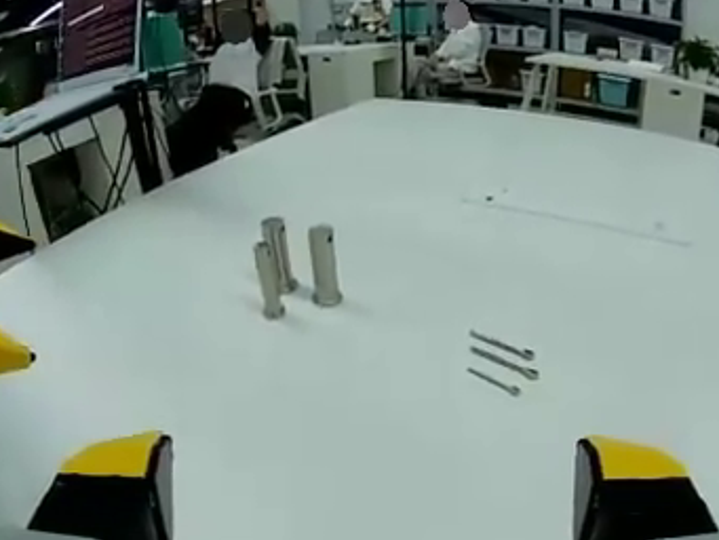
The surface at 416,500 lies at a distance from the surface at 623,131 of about 0.977 meters.
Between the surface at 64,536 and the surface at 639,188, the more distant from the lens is the surface at 639,188.
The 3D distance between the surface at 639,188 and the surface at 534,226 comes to 0.250 meters.
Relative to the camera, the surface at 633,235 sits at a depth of 0.445 meters.
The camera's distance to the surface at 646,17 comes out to 3.549 meters.
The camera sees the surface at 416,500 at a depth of 0.212 meters.
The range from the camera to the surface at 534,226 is 0.474 meters.
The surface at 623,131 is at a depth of 0.867 meters.
